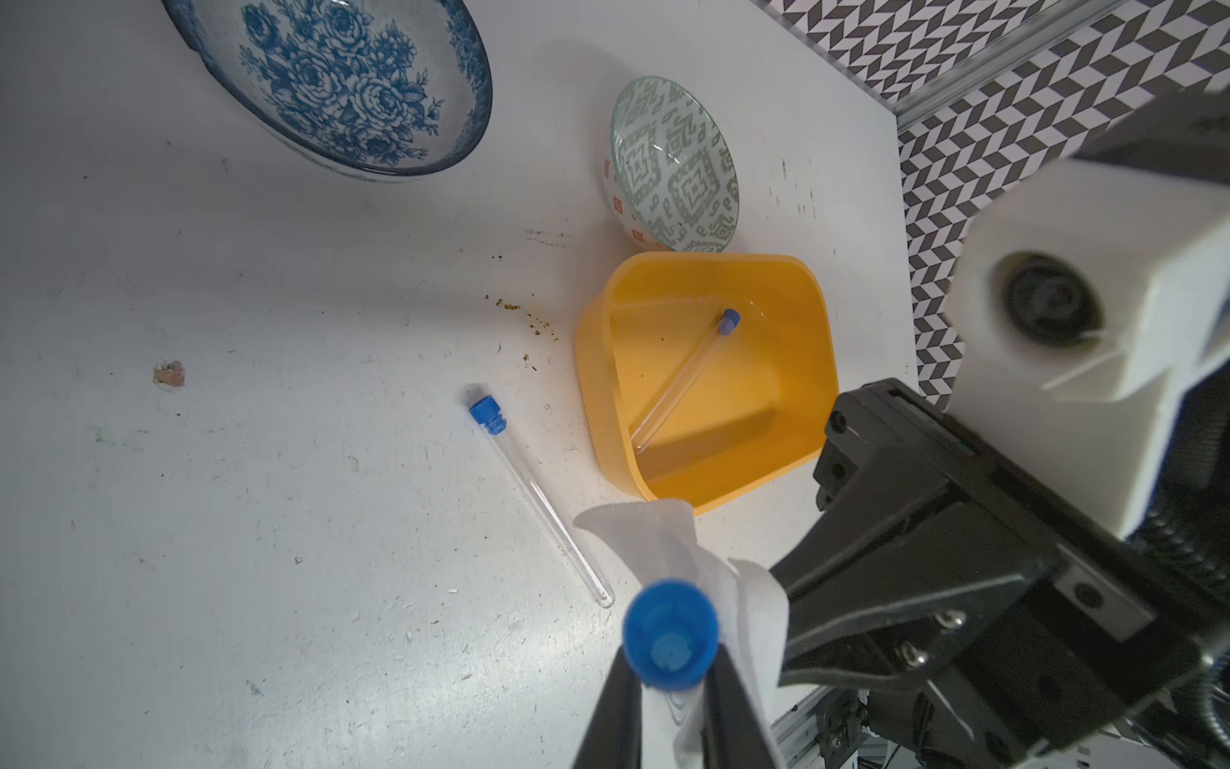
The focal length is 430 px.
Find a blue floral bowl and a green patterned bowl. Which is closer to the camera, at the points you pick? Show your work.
Blue floral bowl: pixel (365, 78), depth ~ 23.1 cm
Green patterned bowl: pixel (676, 180), depth ~ 36.1 cm
Comparison: 23.1 < 36.1
Closer to the camera: blue floral bowl
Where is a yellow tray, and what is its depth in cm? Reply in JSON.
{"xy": [745, 428], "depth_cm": 42.7}
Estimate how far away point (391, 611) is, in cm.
23.9
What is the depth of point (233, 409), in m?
0.205
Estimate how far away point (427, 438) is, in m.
0.255
